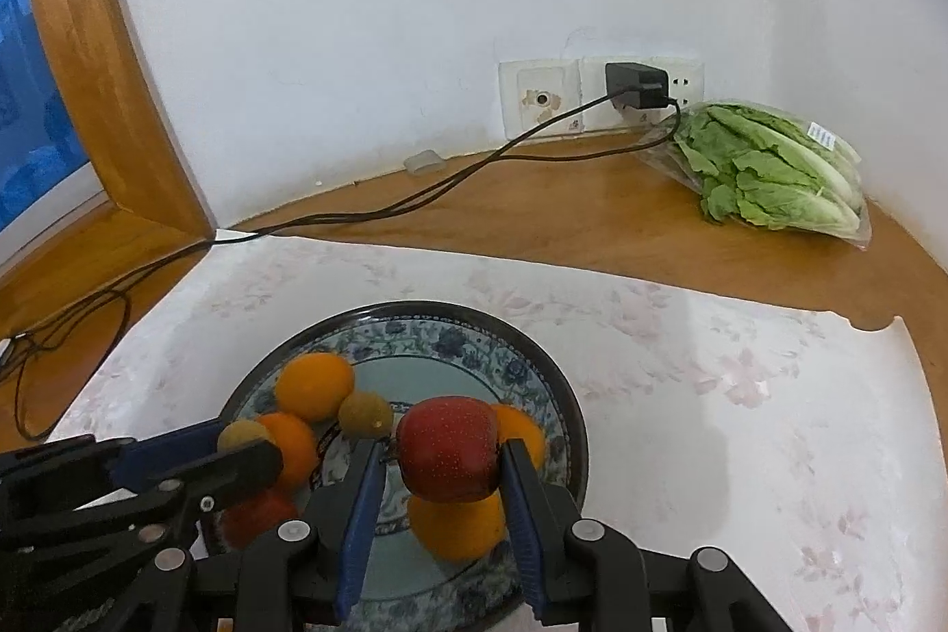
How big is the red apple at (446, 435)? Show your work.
True size ≈ 3.0 cm
Opposite edges: (445, 397), (448, 502)
Size in pixels = √((448 - 445)² + (502 - 397)²) = 105 px
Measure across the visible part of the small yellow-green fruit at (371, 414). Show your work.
True size ≈ 2.4 cm
Opposite edges: (338, 414), (393, 415)
Size in pixels = √((393 - 338)² + (415 - 414)²) = 55 px
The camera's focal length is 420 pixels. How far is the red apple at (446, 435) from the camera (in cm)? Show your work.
Depth = focal length × true size / size in pixels = 420 × 3.0 / 105 = 12.0 cm
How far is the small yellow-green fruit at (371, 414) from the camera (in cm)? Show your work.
Depth = focal length × true size / size in pixels = 420 × 2.4 / 55 = 18.3 cm
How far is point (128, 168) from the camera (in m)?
0.313
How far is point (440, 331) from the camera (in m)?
0.222
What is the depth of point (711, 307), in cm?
21.6
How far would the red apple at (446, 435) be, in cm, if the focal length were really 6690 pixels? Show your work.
Depth = focal length × true size / size in pixels = 6690 × 3.0 / 105 = 191.1 cm
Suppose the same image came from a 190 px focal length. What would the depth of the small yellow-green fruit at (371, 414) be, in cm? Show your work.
Depth = focal length × true size / size in pixels = 190 × 2.4 / 55 = 8.3 cm
